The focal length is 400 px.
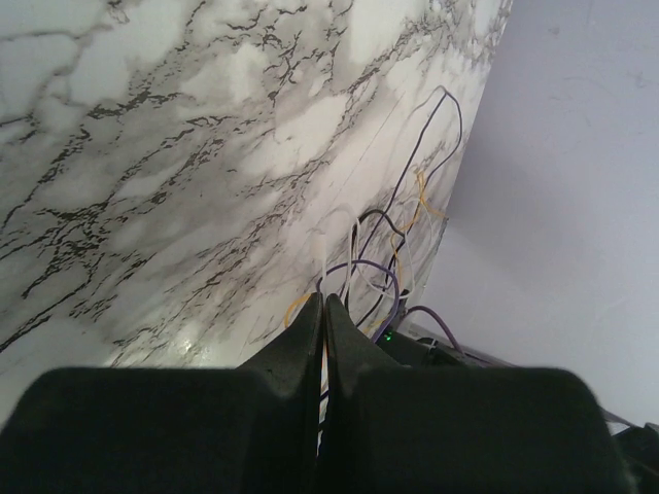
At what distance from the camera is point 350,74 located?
0.182 m

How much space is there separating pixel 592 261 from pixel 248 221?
670 millimetres

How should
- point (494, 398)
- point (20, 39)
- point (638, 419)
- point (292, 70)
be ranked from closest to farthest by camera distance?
point (494, 398)
point (20, 39)
point (292, 70)
point (638, 419)

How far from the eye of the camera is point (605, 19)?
0.501 meters

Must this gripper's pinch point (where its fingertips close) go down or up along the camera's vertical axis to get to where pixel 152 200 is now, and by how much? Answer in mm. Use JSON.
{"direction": "up", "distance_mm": 31}

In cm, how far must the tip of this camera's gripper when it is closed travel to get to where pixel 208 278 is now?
3.8

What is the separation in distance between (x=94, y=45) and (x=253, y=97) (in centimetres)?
5.5

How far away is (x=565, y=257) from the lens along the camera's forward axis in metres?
0.661

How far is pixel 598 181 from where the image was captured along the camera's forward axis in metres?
0.588

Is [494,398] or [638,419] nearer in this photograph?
[494,398]

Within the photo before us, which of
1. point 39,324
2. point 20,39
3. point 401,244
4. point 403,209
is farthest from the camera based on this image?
point 401,244

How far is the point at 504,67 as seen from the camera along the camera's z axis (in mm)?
576

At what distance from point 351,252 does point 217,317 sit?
139mm

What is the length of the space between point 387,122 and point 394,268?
0.219 metres

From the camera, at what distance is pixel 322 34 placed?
0.150m

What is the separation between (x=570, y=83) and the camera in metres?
0.549

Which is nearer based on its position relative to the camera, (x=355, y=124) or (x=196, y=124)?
(x=196, y=124)

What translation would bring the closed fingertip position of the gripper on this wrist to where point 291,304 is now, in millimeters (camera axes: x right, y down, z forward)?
(-14, 13, 73)

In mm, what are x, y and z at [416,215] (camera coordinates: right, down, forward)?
(96, -36, 442)

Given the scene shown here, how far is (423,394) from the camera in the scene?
32mm

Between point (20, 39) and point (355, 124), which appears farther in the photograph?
point (355, 124)

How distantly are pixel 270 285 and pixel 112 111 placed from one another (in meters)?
0.115

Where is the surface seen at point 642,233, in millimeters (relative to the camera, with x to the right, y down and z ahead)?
(464, -23, 591)

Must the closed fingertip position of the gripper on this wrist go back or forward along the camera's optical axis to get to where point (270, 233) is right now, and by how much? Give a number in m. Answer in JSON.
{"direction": "forward", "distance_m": 0.023}

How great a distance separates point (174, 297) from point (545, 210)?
0.651 metres

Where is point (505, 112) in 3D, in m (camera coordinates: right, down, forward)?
(0.265, -0.205, 0.604)

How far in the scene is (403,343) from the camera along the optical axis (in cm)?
48.9
